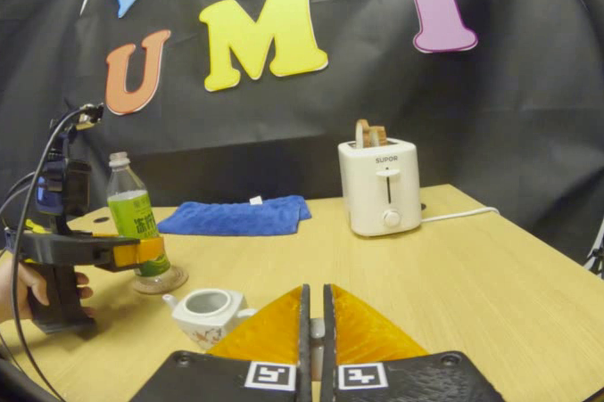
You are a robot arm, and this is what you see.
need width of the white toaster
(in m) The real width of the white toaster is roughly 0.130 metres.
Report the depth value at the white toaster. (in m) The z-distance from the camera to the white toaster is 0.456 metres.
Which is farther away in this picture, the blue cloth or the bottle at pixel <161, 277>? For the blue cloth versus the bottle at pixel <161, 277>, the deeper object is the blue cloth.
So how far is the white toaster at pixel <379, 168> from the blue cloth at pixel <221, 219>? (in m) A string stretched from the white toaster at pixel <379, 168> to the blue cloth at pixel <221, 219> would measure 0.370 metres.
